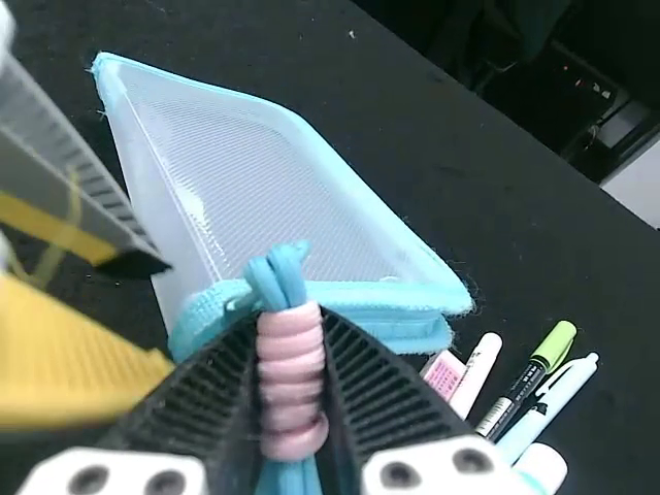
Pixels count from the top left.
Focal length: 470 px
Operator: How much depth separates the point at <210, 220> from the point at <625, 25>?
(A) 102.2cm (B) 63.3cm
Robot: A
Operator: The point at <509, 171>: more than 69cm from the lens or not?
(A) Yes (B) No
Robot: B
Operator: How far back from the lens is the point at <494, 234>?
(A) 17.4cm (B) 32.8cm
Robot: B
